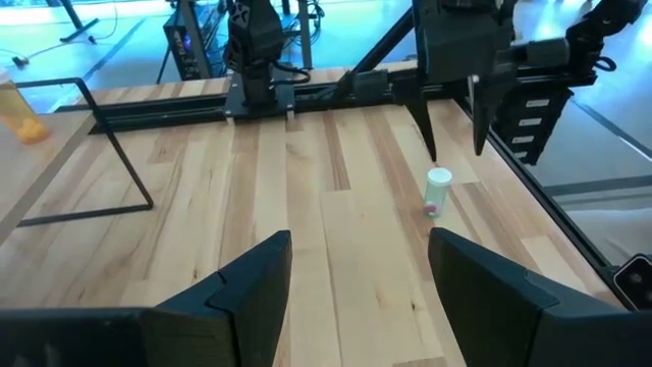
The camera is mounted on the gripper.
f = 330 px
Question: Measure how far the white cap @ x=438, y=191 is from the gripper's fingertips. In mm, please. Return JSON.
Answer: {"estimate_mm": 293}

